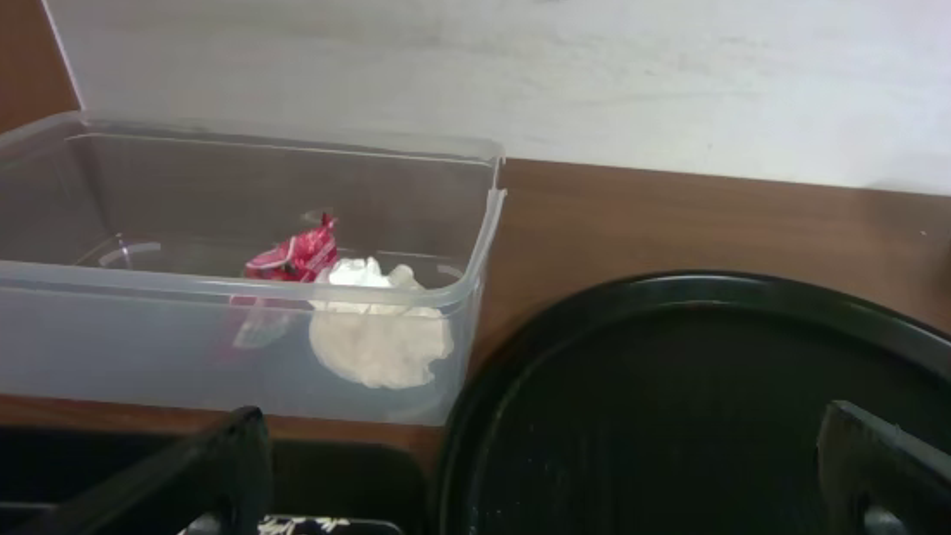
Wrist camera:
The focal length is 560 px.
Query: How far across, left or right, is the shallow black tray at pixel [637, 416] from the jaws? (Unit: metres)
Result: Right: 0.050 meters
Query: Tell me how much farther the gripper must advance to line up with the shallow black tray at pixel [637, 416]. (Unit: metres)
Result: Approximately 0.164 meters
